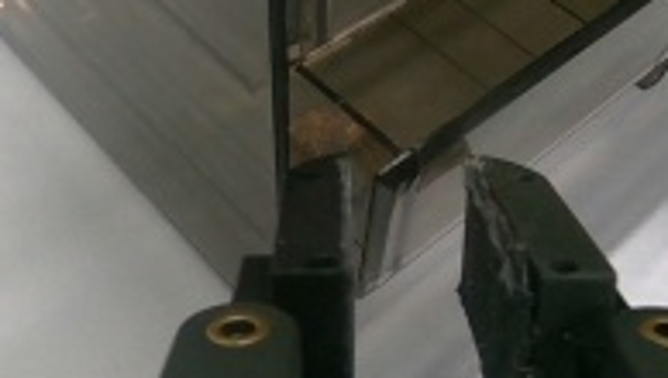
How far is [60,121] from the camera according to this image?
0.182m

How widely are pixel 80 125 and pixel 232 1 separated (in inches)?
4.17

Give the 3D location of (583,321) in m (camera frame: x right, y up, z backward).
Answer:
(0.027, -0.014, -0.078)

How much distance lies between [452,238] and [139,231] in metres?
0.069

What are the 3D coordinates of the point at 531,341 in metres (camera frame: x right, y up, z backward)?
(0.021, -0.016, -0.079)

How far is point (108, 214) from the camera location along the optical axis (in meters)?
0.167

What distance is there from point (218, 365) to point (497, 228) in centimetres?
4.0

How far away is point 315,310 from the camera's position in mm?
78

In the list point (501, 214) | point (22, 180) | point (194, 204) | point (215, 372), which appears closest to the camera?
point (215, 372)

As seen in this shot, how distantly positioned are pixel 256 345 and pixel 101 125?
0.107 meters

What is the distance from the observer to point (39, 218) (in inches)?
6.51

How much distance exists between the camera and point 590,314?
7.7cm

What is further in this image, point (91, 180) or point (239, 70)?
point (91, 180)

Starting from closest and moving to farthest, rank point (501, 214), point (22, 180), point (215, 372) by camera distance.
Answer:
point (215, 372)
point (501, 214)
point (22, 180)

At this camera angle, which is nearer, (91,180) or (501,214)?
(501,214)

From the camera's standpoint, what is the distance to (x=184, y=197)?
141mm

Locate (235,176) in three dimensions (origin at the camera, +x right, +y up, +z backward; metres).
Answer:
(-0.013, 0.002, -0.104)

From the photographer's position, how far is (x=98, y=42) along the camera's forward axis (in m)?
0.135

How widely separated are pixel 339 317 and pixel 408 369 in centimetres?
7.4

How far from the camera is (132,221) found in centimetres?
16.6

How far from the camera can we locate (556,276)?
0.077 m

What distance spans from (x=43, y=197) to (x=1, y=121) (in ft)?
0.085

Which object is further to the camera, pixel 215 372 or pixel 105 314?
pixel 105 314
